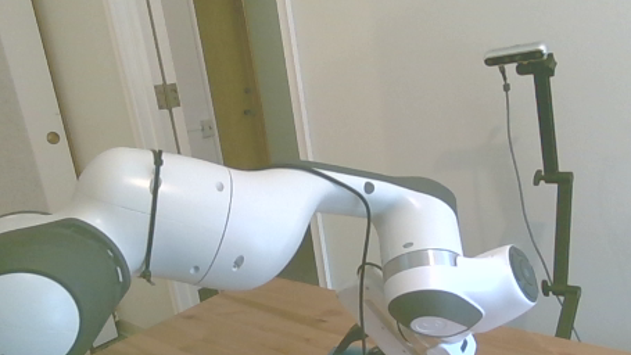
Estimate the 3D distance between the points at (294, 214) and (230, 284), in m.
0.081
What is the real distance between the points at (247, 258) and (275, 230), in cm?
3.3
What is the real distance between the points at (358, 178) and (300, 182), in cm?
9.2
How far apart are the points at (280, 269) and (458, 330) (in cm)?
23.1
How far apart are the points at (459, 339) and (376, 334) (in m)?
0.131
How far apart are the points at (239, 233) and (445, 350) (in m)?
0.357
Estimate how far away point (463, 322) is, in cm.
57.9
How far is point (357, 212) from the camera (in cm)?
61.5
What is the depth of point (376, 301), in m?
0.725
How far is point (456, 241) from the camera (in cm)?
60.5
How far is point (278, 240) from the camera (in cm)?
45.6
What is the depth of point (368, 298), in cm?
73.0
